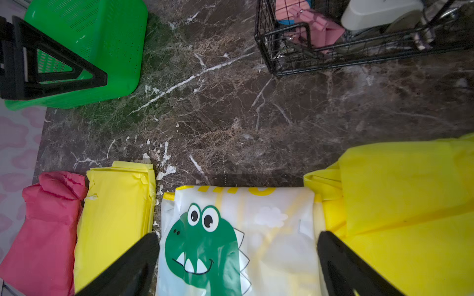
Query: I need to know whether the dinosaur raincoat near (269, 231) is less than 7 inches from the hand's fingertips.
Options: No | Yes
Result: Yes
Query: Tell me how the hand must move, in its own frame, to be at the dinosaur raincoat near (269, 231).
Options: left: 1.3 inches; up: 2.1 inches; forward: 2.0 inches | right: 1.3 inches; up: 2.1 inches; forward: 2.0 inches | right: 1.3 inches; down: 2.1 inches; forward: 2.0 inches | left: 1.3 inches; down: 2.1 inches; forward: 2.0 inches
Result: right: 1.3 inches; down: 2.1 inches; forward: 2.0 inches
